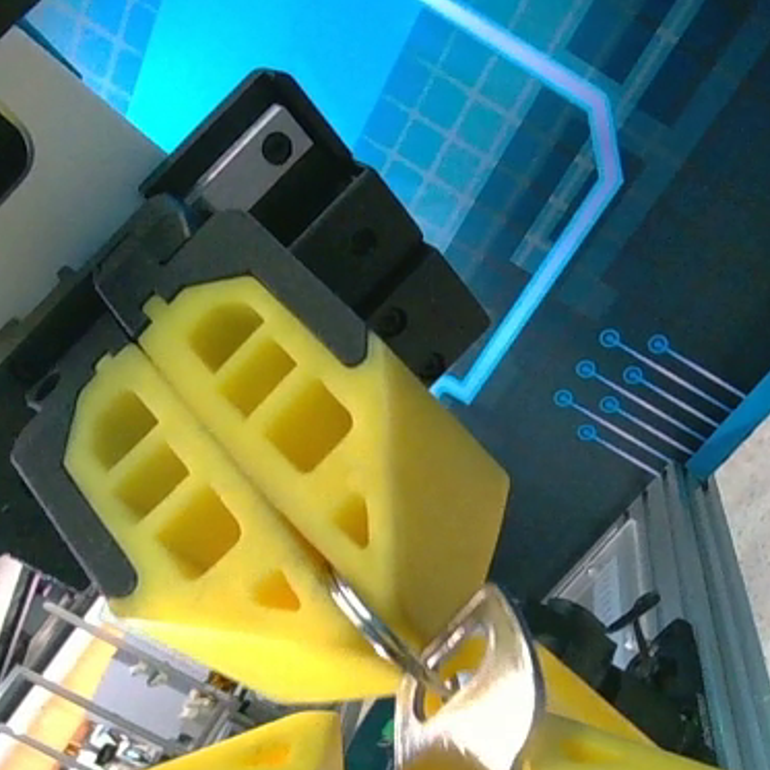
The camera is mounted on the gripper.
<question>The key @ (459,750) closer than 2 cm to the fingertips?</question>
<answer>yes</answer>
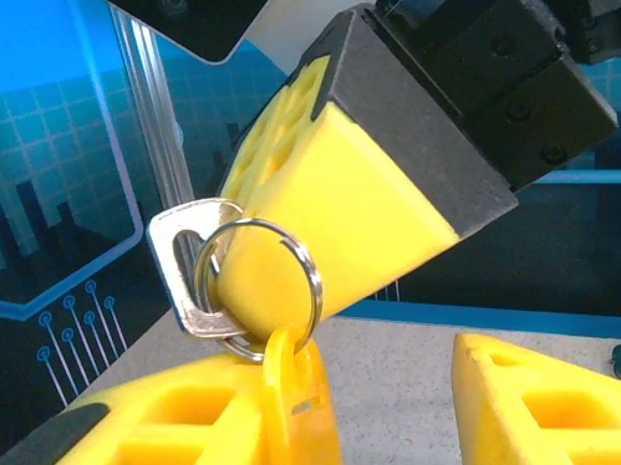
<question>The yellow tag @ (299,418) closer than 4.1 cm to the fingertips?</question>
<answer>yes</answer>
